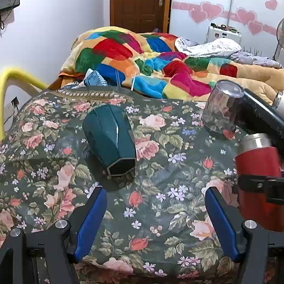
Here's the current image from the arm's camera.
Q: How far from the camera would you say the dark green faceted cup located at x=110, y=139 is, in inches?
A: 8.7 in
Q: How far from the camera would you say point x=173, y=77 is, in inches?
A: 22.5 in
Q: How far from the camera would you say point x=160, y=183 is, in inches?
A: 9.4 in
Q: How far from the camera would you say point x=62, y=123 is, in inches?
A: 16.1 in
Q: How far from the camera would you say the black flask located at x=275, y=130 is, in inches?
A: 9.6 in
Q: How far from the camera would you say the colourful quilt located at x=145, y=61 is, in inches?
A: 30.5 in
